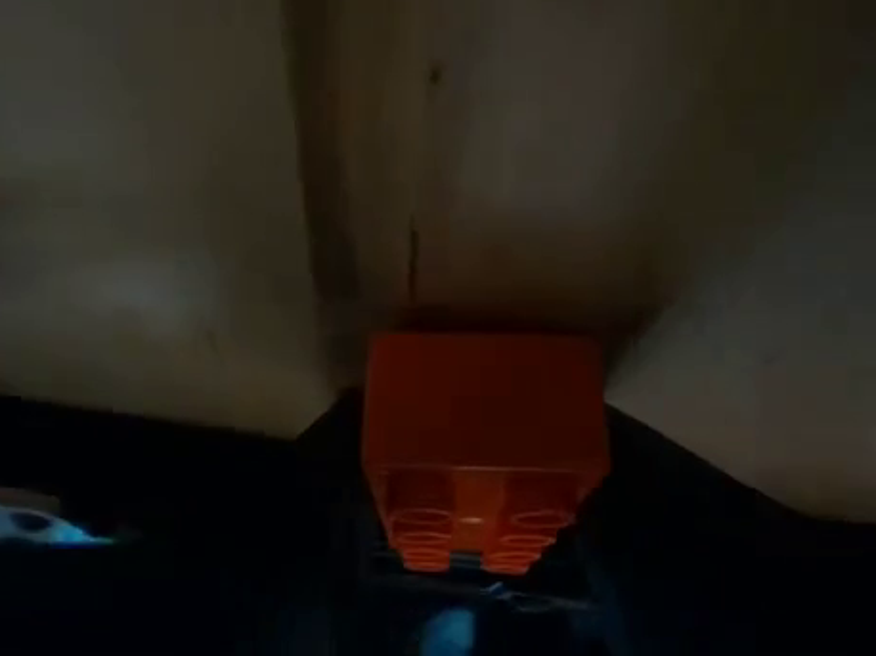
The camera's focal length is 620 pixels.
Prompt: Please say distance from gripper finger tip until the small orange-red studded brick at pixel column 481, row 427. Answer in cm.
Response: 3.0 centimetres.

